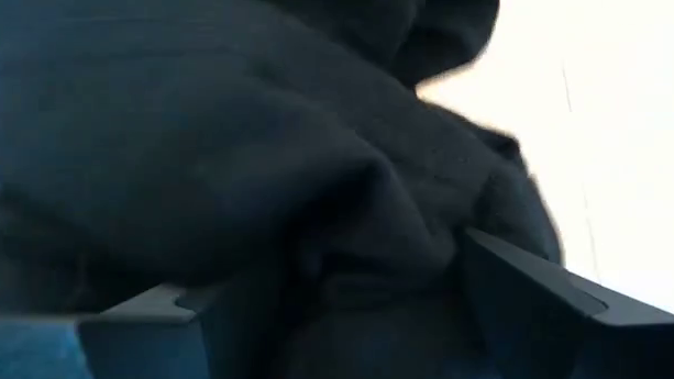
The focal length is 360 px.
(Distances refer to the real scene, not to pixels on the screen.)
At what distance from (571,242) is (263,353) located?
24.1 centimetres

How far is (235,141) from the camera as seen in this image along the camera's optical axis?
0.253 ft

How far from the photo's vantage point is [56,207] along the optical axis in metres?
0.07

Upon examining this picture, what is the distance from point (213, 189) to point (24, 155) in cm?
4.0

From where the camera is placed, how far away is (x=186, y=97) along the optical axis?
7.6 cm

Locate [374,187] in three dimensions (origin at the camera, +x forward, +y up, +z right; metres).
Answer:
(0.083, 0.001, 0.009)

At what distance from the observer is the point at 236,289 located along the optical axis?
0.07 m

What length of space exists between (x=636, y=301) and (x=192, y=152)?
0.290 feet

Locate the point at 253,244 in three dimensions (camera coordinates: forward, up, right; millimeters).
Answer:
(80, -12, -19)

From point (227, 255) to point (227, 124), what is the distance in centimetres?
2.8

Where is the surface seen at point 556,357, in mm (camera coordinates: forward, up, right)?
(65, -31, 40)

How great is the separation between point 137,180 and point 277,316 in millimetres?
51

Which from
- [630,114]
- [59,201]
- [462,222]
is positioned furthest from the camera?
[630,114]

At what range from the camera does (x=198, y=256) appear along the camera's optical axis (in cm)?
7.5

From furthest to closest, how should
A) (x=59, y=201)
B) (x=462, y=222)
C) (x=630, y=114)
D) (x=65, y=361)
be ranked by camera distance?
(x=630, y=114), (x=462, y=222), (x=59, y=201), (x=65, y=361)

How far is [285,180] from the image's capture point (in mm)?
78

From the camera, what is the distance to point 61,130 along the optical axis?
2.96 inches

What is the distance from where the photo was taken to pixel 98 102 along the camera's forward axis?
0.08 m

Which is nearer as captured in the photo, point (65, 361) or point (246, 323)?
point (65, 361)

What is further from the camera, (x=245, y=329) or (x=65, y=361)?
(x=245, y=329)

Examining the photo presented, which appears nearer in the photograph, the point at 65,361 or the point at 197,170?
the point at 65,361

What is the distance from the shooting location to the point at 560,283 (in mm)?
68
